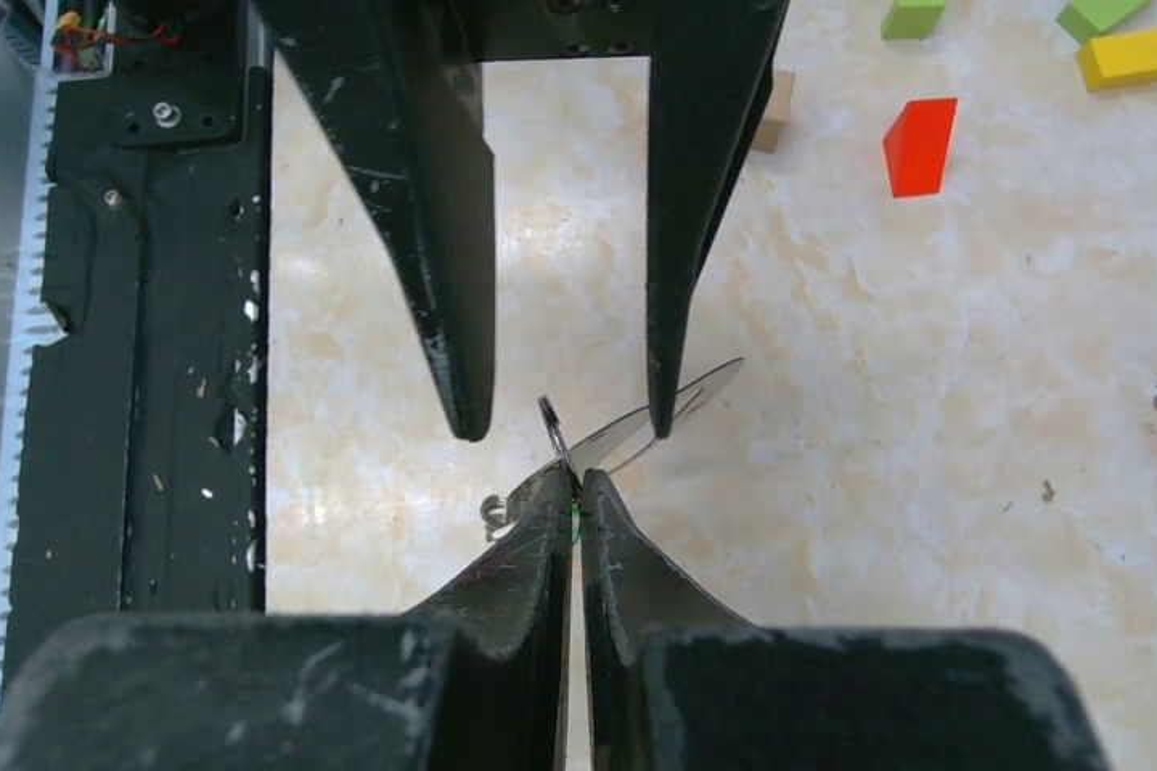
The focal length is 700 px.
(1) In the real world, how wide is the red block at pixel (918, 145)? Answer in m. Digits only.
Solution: 0.032
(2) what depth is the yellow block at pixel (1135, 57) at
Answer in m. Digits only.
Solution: 0.368
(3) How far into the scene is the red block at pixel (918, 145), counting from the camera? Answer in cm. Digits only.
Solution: 35.2
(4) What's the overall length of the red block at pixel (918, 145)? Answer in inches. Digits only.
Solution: 1.9
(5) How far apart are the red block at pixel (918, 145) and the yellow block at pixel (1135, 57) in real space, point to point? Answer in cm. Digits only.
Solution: 13.7
